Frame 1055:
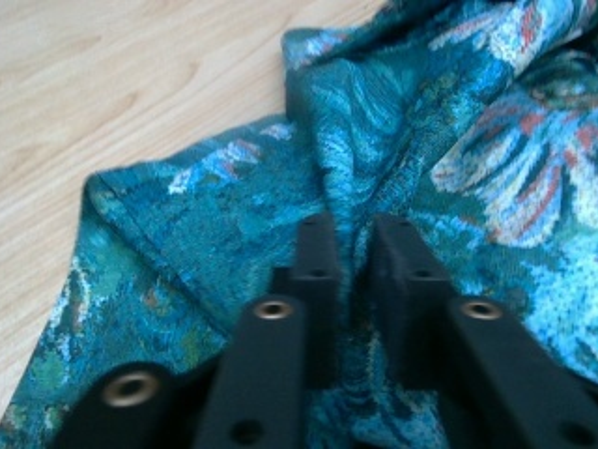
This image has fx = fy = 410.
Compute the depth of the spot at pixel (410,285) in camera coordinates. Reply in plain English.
Roughly 7.3 cm from the viewpoint.

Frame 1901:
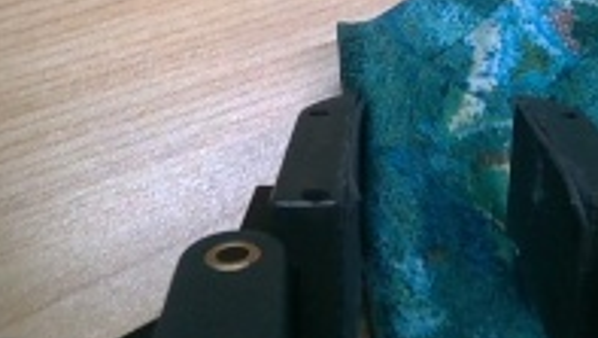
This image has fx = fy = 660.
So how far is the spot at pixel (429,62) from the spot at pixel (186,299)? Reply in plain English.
I'd say 5.7 cm.

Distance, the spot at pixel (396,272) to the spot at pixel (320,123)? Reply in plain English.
Somewhere around 2.3 cm.

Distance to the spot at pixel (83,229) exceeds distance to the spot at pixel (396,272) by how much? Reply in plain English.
The spot at pixel (83,229) sits 2.5 cm further back.

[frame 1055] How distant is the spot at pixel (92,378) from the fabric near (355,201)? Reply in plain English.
roughly 8.6 cm

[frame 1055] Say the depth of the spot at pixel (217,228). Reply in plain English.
That's 13.1 cm.

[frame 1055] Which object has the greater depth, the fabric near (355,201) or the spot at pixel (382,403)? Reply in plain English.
It's the fabric near (355,201).

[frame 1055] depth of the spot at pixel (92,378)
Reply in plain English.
Around 9.7 cm.

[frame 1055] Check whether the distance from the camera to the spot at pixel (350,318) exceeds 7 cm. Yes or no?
Yes.

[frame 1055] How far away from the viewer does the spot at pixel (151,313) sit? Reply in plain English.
Depth: 10.9 cm.

